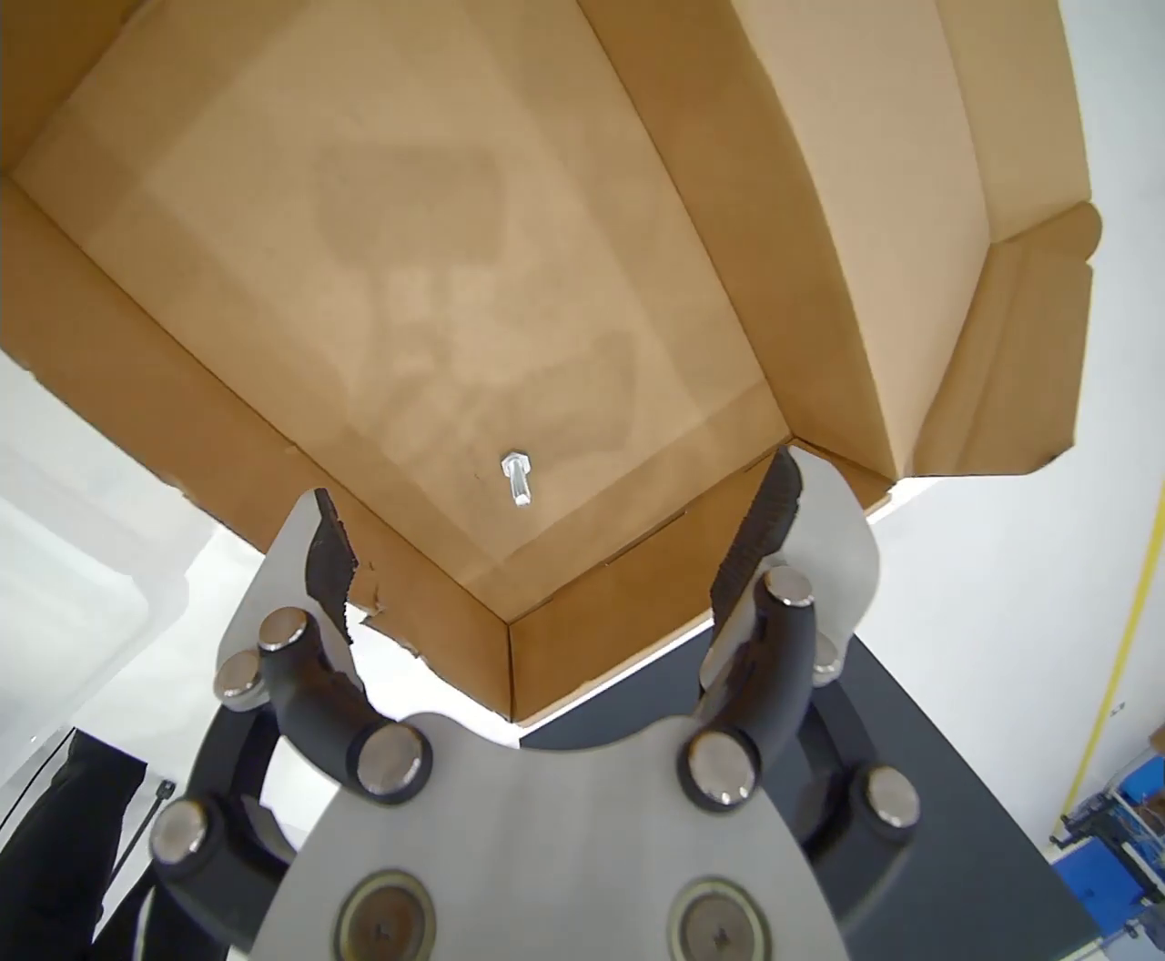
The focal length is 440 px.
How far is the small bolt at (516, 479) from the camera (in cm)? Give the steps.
Actual size ~ 3.0 cm
Edge pixels: (515, 450), (517, 506)
Size in the image = sqrt((517 - 515)**2 + (506 - 450)**2) = 56 px
Distance from the camera = focal length * actual size / size in the image = 440 * 3.0 / 56 = 23.6 cm
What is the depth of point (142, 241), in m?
0.158
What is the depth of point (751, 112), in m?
0.130
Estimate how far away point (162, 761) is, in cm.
29.9
